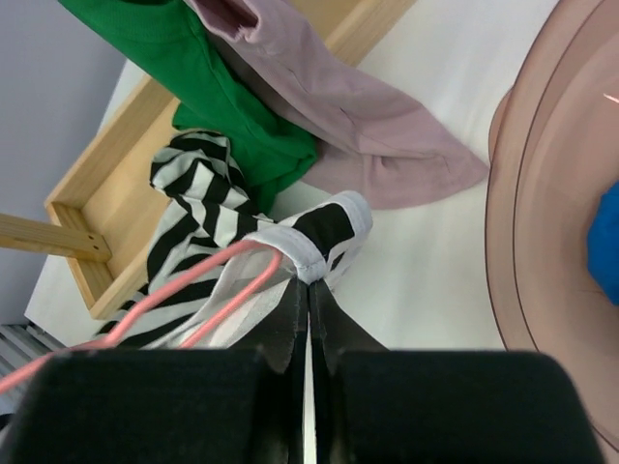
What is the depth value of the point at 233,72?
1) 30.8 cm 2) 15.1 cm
1)
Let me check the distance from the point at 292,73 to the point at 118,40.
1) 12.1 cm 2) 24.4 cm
1)
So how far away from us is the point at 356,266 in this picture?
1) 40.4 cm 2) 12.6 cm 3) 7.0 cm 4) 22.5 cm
1)
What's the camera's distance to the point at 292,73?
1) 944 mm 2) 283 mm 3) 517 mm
2)
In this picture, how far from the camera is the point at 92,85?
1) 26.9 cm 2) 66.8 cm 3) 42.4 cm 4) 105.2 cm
2)
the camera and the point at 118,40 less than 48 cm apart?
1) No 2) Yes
2)
